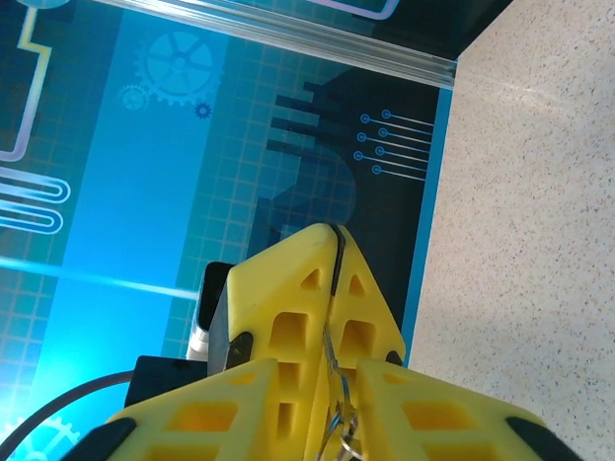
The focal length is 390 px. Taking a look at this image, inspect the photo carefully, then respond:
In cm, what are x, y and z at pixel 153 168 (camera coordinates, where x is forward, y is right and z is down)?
(68.2, -27.1, -10.9)

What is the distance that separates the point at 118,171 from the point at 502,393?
0.66 metres

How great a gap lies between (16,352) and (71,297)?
120 millimetres

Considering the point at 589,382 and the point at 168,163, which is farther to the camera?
the point at 168,163

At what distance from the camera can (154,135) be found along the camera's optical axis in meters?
0.69

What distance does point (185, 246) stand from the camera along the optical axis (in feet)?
2.23

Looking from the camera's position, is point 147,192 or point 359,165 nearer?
point 147,192

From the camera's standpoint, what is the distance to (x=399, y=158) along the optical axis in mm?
736

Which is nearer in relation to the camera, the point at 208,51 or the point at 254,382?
the point at 254,382

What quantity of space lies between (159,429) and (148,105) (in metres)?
0.72

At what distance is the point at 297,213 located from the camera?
70.6cm

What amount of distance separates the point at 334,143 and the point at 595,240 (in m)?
0.48

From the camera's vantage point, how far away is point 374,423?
64 millimetres

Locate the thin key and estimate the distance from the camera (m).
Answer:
[329,346], 0.102 m

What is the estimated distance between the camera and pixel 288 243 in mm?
115

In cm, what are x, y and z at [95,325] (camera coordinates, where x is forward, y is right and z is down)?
(64.9, -35.8, 16.0)

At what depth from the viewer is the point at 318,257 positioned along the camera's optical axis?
0.10m

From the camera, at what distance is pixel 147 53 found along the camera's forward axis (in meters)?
0.69
